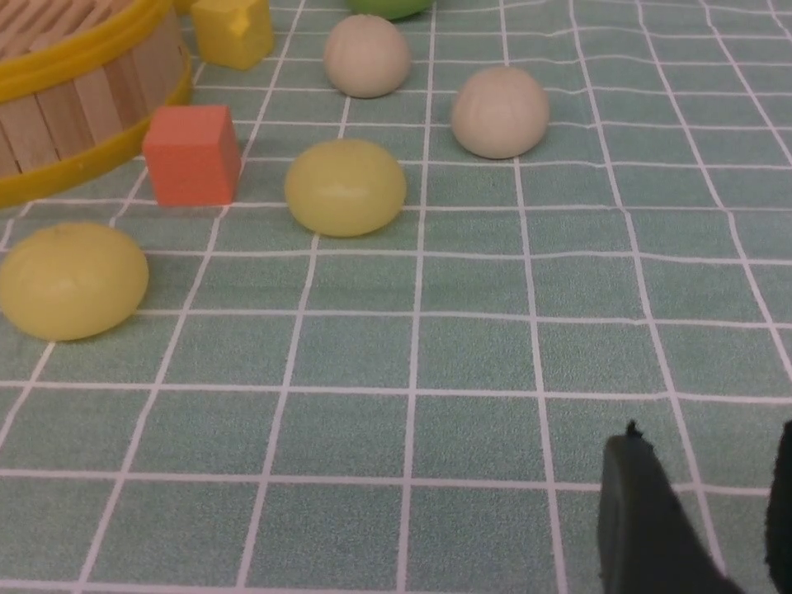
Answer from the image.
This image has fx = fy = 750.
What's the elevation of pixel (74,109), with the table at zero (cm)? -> Its height is 3.7 cm.
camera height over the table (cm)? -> The camera is at 21.8 cm.
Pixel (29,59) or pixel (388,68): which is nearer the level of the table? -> It's pixel (388,68).
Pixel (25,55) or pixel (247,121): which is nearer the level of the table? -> It's pixel (247,121).
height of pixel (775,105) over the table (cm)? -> It's 0.0 cm up.
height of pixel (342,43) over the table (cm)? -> It's 2.9 cm up.
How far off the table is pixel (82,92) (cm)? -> Its height is 4.3 cm.
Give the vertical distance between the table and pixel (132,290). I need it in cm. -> Its height is 1.8 cm.
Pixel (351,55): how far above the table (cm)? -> Its height is 2.5 cm.
